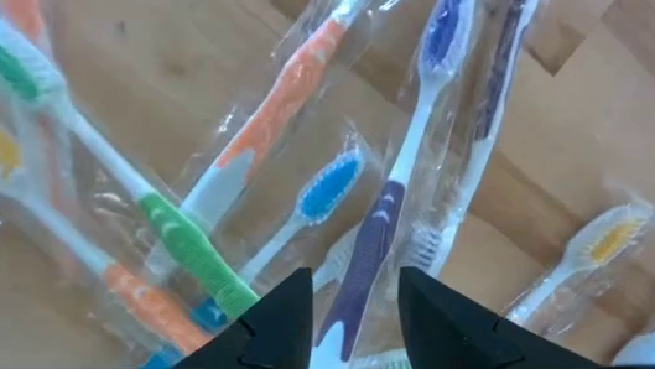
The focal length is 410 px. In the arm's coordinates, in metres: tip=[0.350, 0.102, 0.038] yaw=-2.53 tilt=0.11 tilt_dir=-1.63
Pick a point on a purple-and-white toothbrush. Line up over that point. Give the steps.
Purple-and-white toothbrush: at (368, 235)
Going straight down, the gripper lands at: (352, 254)
Gap right in the picture: about 0.005 m
Gap up in the picture: about 0.005 m
Picture right, in the arm's axes = (cos(yaw), sin(yaw)) = (cos(-2.53), sin(-2.53)) = (-0.819, -0.574)
Picture up, in the arm's axes = (-sin(yaw), cos(yaw)) = (0.574, -0.819)
Move = gap right * picture right + gap up * picture up = 0.005 * (-0.819, -0.574) + 0.005 * (0.574, -0.819) = (-0.001, -0.007) m
New position = tip + move = (0.350, 0.102) + (-0.001, -0.007) = (0.349, 0.095) m
Length of the move = sqrt((-0.001)^2 + (-0.007)^2) = 0.007 m
Lined up already (within 0.02 m)? 0.007 < 0.02, so yes
